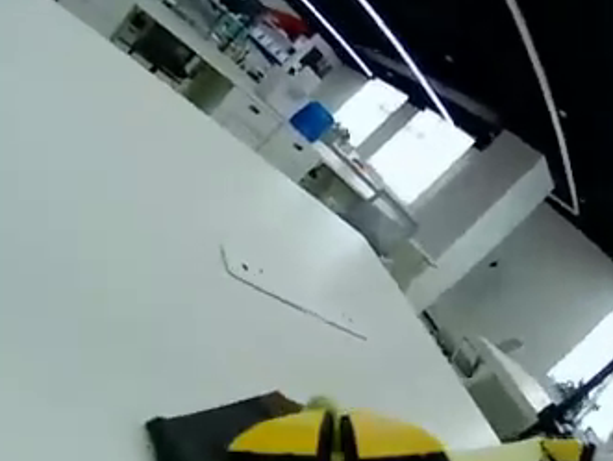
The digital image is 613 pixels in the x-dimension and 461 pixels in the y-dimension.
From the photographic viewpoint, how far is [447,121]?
576.1cm

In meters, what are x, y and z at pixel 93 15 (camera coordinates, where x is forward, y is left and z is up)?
(1.611, 1.140, 1.141)

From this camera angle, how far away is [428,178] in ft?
18.218

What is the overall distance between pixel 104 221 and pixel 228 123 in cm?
212.1

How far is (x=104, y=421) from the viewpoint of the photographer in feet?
0.603

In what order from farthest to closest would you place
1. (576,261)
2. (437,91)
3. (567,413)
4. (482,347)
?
(437,91), (576,261), (482,347), (567,413)

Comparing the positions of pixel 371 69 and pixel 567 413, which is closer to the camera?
pixel 567 413

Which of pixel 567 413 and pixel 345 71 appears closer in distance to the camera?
pixel 567 413

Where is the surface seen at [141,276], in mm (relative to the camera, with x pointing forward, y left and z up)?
(312, 142, -38)

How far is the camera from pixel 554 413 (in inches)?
33.70

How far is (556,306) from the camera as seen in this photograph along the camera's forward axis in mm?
4324

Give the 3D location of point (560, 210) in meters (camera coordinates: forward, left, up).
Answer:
(4.845, -3.694, 0.341)

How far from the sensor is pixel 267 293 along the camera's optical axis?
0.476 m

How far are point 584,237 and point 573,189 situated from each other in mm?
835

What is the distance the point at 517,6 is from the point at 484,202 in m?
2.550

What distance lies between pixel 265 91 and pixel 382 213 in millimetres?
1272

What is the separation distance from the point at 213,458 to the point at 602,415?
15.887ft

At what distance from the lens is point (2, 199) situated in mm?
231

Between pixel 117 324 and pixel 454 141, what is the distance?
6.037 meters

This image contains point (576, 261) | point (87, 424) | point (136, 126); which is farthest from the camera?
point (576, 261)

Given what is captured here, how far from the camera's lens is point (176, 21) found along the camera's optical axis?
2.154m

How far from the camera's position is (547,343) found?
13.733ft

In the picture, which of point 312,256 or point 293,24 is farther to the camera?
point 293,24
